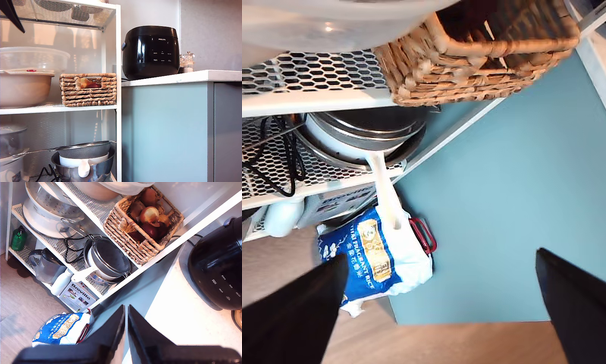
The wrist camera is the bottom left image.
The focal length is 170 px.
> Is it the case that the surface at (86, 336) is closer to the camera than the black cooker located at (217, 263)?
no
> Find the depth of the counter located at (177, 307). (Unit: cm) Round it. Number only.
46
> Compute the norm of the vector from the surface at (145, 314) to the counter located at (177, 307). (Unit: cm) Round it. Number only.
10
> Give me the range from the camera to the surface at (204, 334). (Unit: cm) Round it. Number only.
47
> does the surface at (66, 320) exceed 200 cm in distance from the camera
no
